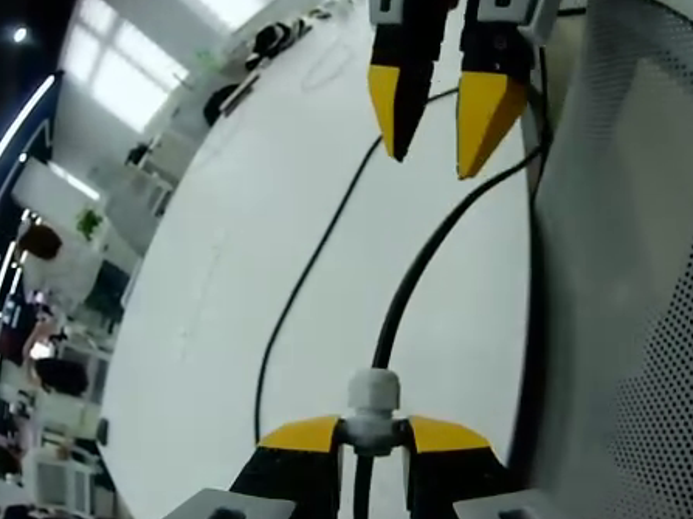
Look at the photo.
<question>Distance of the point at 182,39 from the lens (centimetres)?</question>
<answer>Roughly 220.6 centimetres.</answer>
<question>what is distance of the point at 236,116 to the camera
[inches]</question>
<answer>Its depth is about 42.8 inches.</answer>
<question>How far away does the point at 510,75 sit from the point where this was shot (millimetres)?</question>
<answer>98 millimetres.</answer>
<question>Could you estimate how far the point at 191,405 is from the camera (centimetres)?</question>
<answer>The depth is 48.7 centimetres.</answer>
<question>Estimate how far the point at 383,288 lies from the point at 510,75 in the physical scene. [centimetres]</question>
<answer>Estimated: 28.2 centimetres.</answer>
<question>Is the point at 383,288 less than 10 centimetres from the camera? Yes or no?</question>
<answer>no</answer>
